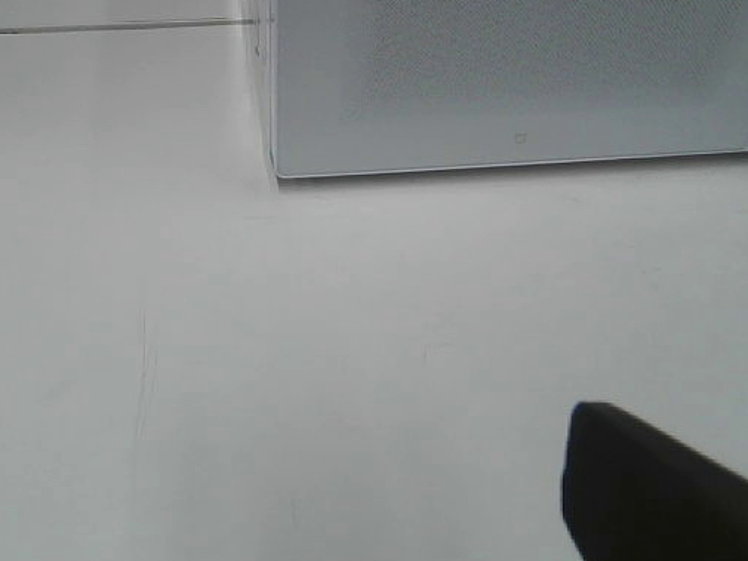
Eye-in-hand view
> What's the horizontal offset of the microwave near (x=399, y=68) from the tool tip in this view? In cm, please. No need to be exact.
Right by 8 centimetres
> on the wrist cam picture how far up or down is the microwave from where the fingers aim
In cm, please. No need to be exact.
Up by 4 centimetres
> In the approach direction, what's the distance between the fingertips and the microwave? In cm, please. No need to be exact.
38 centimetres
